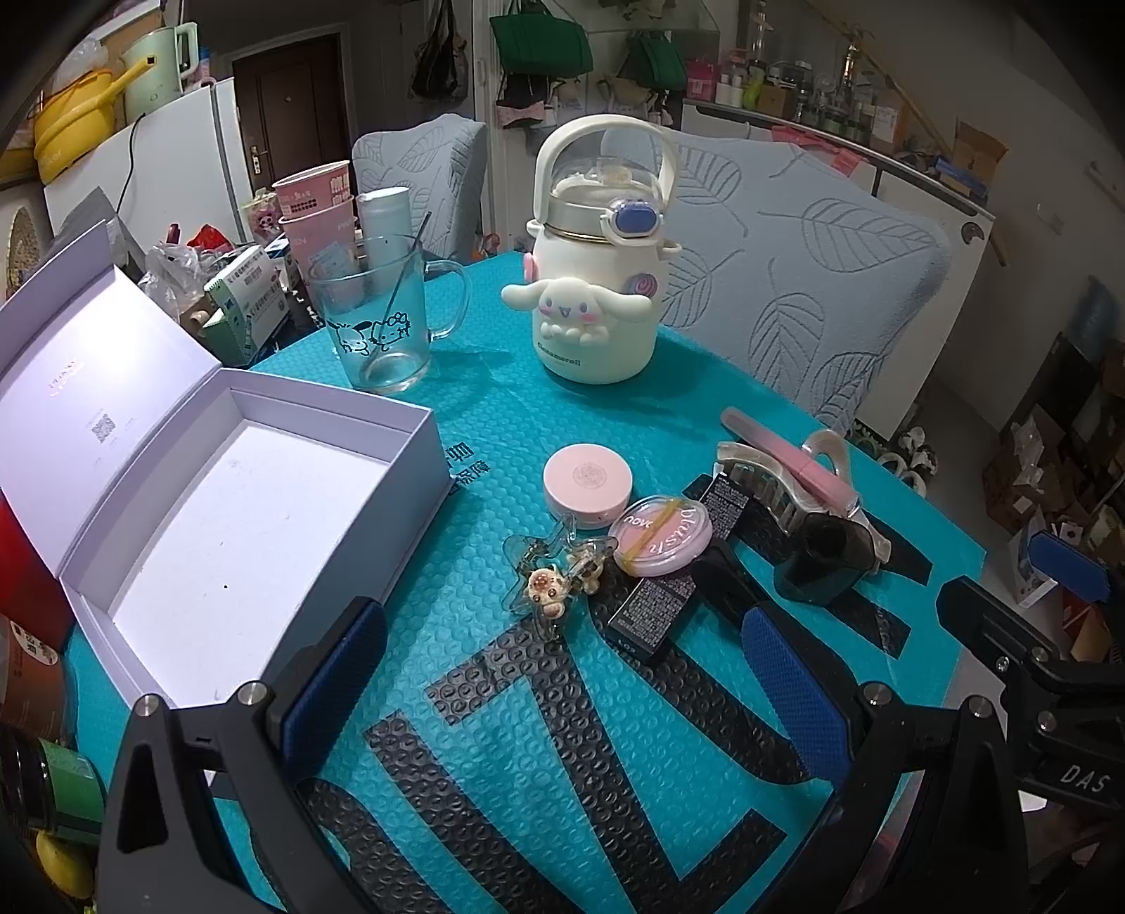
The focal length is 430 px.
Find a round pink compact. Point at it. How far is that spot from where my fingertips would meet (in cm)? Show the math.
Where the fingertips would meet: pixel (559, 588), depth ≈ 13.1 cm
Round pink compact: pixel (589, 486), depth ≈ 23.6 cm
Ahead = object depth - fingertip depth = 23.6 - 13.1 = 10.5 cm
Right of the fingertips ≈ 1.6 cm
Down from the fingertips ≈ -2.9 cm
Distance = √(ahead² + right² + down²) = √(10.5² + 1.6² + (-2.9)²) = 11.0 cm
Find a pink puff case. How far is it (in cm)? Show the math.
Pixel: (661, 538)
Edge pixels: (615, 549), (710, 518)
Size in pixels = √((710 - 615)² + (549 - 518)²) = 100 px
Physical size ≈ 5.0 cm
Distance = focal length · physical size / size in pixels = 430 · 5.0 / 100 = 21.5 cm
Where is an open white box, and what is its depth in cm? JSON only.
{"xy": [233, 507], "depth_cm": 24.2}
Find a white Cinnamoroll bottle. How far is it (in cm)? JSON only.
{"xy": [598, 282], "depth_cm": 24.9}
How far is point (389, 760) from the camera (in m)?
0.16
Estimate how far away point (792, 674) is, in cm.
7.6
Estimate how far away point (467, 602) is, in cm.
21.2
